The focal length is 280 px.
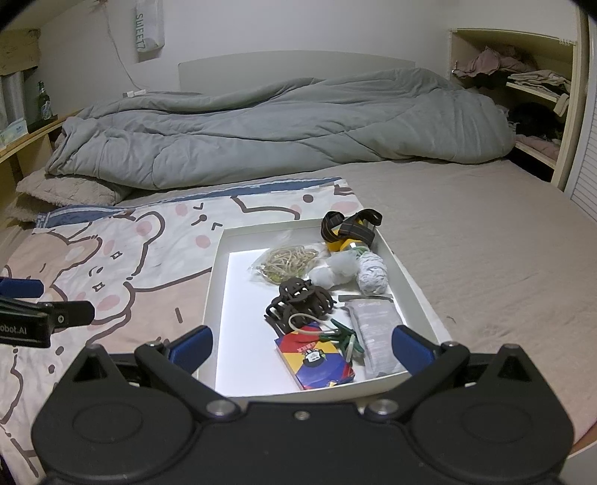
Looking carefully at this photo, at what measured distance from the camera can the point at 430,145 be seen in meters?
0.84

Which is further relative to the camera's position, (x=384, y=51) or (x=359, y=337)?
(x=384, y=51)

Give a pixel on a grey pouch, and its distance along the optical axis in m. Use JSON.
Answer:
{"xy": [377, 328], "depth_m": 0.334}

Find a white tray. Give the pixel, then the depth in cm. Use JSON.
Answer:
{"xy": [216, 284], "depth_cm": 41.0}

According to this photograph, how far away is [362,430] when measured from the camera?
0.160ft

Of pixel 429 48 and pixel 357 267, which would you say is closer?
pixel 357 267

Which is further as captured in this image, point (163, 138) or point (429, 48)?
point (429, 48)

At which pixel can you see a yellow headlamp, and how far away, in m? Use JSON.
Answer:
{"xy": [349, 231], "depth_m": 0.445}

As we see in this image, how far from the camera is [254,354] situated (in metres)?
0.34

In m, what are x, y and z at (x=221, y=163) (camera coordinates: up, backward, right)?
(0.282, -0.763, -0.243)

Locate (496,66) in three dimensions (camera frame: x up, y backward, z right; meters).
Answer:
(0.920, -0.837, 0.918)

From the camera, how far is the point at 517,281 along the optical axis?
0.42 meters

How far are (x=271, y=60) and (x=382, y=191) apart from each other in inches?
34.14

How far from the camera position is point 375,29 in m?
0.98

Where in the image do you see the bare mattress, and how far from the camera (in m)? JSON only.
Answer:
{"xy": [485, 231], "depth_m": 0.556}

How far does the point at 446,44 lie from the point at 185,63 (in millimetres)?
1356

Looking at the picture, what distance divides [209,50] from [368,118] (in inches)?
32.11

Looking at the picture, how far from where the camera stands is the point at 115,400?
0.159ft

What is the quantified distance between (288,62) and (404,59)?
0.60 meters

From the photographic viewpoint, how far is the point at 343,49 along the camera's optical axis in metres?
1.04

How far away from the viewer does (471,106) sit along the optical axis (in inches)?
34.11

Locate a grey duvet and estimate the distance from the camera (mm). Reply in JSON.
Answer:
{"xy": [280, 127], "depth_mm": 796}

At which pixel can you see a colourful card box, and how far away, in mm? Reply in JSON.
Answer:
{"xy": [315, 354], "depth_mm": 312}
